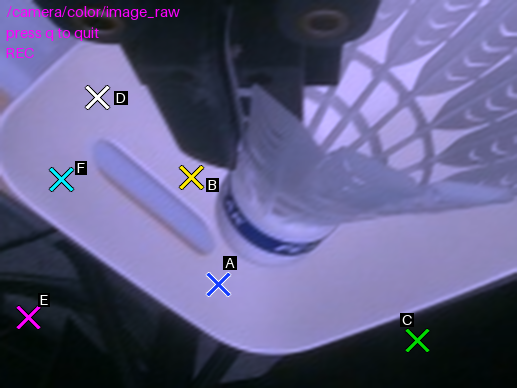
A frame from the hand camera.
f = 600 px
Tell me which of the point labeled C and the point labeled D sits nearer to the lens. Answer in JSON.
{"value": "point labeled D"}
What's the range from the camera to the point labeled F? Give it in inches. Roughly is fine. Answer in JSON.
{"value_in": 10}
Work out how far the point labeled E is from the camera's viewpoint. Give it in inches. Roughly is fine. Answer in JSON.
{"value_in": 65}
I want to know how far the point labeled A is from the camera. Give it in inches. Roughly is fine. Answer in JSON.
{"value_in": 12}
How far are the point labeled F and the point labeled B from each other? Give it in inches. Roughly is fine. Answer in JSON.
{"value_in": 3}
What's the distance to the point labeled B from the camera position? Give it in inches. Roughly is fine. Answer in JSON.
{"value_in": 13}
